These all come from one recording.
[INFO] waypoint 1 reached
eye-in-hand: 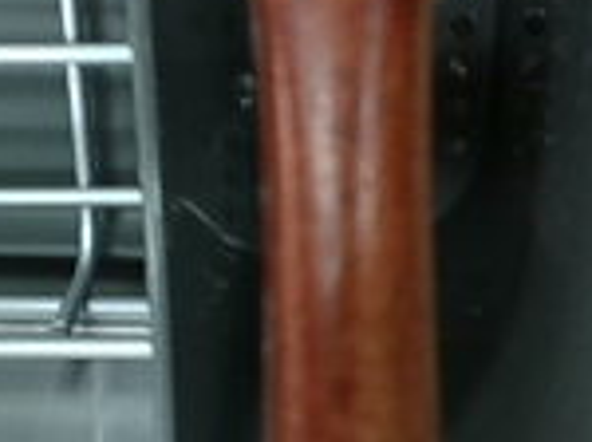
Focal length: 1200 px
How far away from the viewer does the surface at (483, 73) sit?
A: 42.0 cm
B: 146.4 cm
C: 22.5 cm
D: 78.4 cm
C
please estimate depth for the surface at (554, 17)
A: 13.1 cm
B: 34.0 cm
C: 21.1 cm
C
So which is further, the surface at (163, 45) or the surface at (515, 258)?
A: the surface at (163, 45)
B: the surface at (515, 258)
B
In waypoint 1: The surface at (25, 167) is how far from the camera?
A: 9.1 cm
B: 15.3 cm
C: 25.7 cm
C
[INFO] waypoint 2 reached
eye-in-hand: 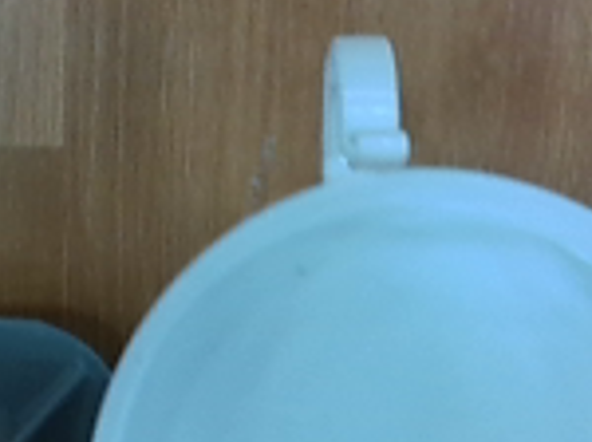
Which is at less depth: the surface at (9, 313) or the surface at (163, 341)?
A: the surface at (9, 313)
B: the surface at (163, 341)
B
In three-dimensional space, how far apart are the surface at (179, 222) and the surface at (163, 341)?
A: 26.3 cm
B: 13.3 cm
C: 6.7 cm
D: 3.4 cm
B
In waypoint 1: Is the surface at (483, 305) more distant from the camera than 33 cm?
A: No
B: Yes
A
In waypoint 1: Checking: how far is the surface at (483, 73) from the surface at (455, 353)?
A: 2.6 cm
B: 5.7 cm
B
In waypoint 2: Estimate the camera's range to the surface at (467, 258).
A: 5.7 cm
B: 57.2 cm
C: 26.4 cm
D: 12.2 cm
D
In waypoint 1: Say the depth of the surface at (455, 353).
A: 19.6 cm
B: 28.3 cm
A
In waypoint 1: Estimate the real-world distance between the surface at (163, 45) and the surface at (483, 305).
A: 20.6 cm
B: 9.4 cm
B
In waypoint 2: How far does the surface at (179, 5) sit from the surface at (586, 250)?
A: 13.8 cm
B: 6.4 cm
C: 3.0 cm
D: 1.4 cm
A
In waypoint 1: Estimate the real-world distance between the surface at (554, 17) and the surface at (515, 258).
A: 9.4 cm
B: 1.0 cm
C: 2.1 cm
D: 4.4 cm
D
